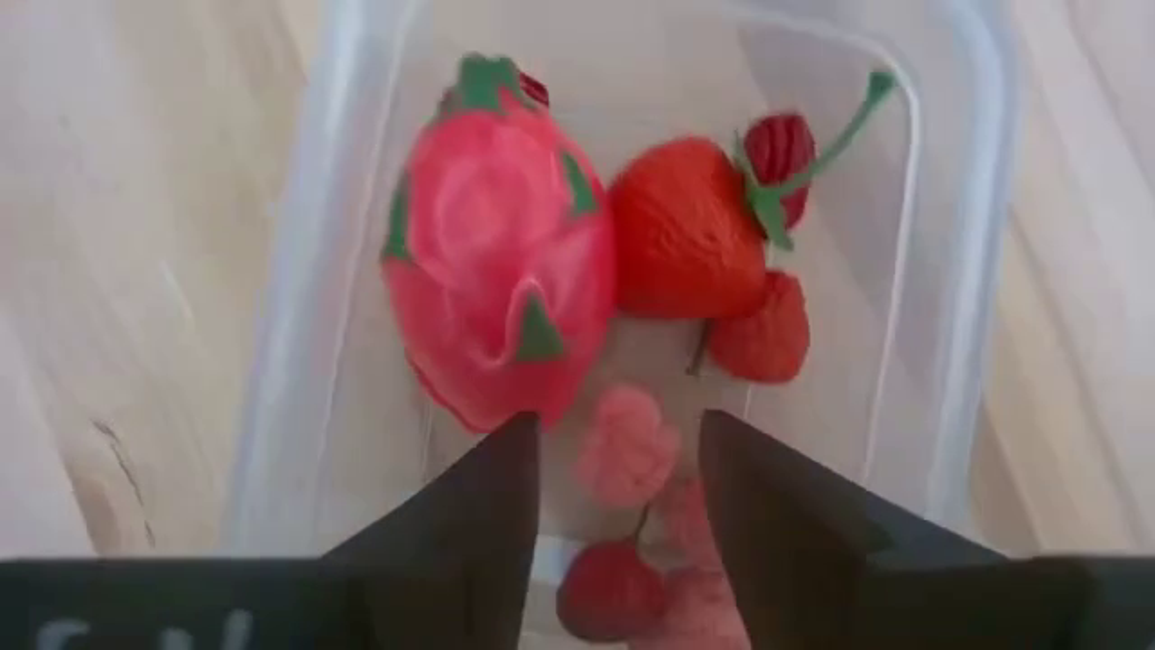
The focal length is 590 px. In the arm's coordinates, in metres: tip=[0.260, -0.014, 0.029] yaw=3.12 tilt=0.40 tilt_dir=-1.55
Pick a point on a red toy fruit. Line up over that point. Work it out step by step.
Red toy fruit: pixel (498, 242)
Where the gripper would land: (619, 411)
Error right in the picture: about -0.023 m
Error up in the picture: about 0.033 m
Picture right, in the arm's axes = (cos(yaw), sin(yaw)) = (cos(3.12), sin(3.12)) = (-1.000, 0.022)
Picture up, in the arm's axes = (-sin(yaw), cos(yaw)) = (-0.022, -1.000)
Move = error right * picture right + error up * picture up = -0.023 * (-1.000, 0.022) + 0.033 * (-0.022, -1.000) = (0.022, -0.034) m
New position = tip + move = (0.260, -0.014) + (0.022, -0.034) = (0.282, -0.048) m
Distance to move = sqrt(0.022^2 + (-0.034)^2) = 0.040 m
Lined up to begin with (within 0.02 m)? 0.040 >= 0.02, so no
